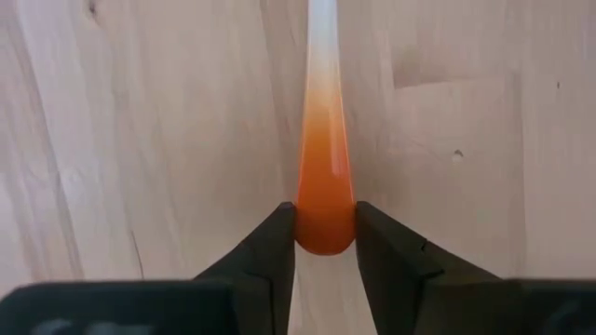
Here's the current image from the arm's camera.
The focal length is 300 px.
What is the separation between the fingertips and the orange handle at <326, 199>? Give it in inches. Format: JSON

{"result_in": 0.4}

